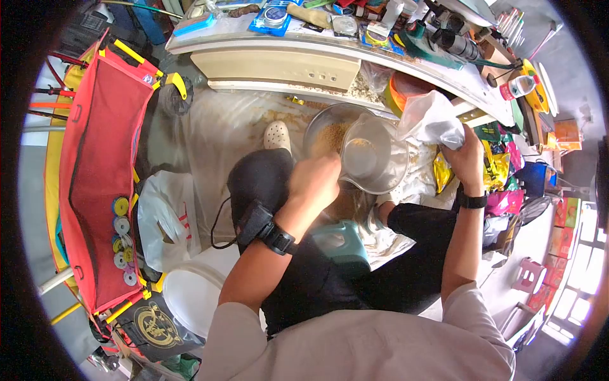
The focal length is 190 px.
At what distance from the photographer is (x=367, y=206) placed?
2.717 ft

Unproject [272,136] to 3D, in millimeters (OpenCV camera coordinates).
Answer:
(-169, -199, 746)

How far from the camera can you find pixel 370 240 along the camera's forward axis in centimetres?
83.8

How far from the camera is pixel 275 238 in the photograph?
0.936ft

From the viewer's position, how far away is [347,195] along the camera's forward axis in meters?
0.82

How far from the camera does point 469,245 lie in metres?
0.27

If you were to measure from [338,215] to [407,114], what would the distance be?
0.57 m

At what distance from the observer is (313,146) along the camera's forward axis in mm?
773

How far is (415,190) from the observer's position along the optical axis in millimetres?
833

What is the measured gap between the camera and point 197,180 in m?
0.77

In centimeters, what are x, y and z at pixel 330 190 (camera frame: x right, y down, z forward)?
(2.6, 0.6, 33.2)

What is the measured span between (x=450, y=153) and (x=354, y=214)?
55.8 cm

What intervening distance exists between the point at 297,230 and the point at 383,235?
64.3 centimetres

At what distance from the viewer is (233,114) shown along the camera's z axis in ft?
2.55

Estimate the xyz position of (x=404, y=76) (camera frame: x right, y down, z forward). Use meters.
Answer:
(0.328, -0.406, 0.578)

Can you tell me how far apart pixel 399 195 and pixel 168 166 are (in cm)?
109.8
